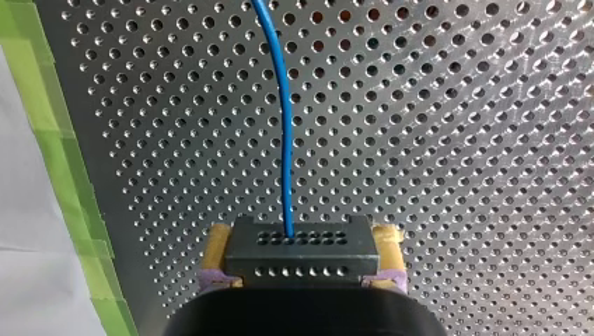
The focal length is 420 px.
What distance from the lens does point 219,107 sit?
1.148 feet

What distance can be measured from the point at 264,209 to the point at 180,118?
0.114m

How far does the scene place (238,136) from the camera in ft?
1.193

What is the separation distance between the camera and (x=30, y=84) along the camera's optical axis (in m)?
0.357

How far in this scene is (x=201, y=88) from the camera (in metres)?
0.343

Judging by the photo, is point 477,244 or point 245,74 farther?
point 477,244

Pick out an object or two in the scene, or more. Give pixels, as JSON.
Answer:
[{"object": "black connector", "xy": [301, 254]}, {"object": "blue cable", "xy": [286, 111]}]

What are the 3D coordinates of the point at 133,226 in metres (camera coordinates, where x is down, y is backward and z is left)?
(0.047, -0.432, 0.169)

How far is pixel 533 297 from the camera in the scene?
43.1cm

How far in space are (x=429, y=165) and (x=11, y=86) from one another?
14.27 inches

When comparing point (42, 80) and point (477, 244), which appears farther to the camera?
point (477, 244)

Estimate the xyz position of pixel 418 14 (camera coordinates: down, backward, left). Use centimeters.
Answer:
(-11.6, -29.7, -8.4)

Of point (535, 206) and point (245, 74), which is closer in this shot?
point (245, 74)

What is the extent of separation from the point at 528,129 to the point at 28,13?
0.399 m

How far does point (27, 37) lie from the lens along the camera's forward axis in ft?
1.096

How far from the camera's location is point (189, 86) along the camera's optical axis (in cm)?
34.2

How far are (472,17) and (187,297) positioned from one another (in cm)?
39.9

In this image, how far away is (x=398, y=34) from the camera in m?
0.305
